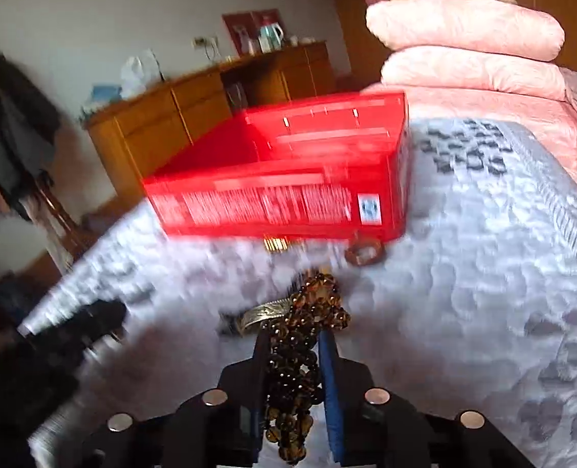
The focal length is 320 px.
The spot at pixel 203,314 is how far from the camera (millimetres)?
208 mm

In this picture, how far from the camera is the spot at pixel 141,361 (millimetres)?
181 mm

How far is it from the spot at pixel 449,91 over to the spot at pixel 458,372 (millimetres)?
912 mm

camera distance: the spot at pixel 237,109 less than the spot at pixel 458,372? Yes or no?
No

